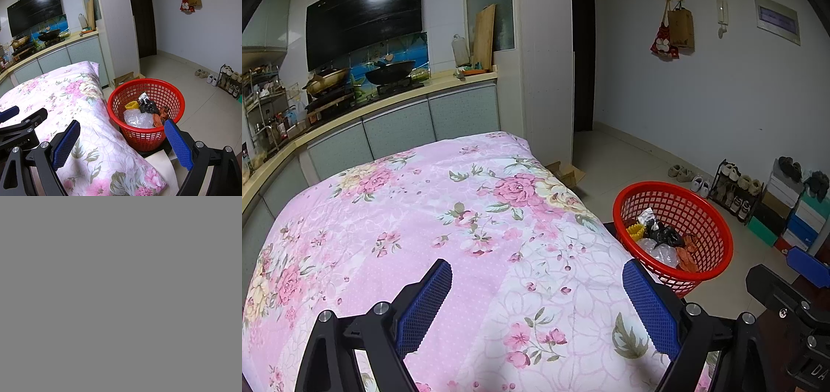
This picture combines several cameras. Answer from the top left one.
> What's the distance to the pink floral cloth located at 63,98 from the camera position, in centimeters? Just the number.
33.5
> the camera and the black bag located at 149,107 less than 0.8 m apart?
yes
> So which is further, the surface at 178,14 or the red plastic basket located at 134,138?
surface at 178,14
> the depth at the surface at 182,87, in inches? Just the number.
52.8
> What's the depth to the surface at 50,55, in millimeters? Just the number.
1028
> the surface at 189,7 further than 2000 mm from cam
no
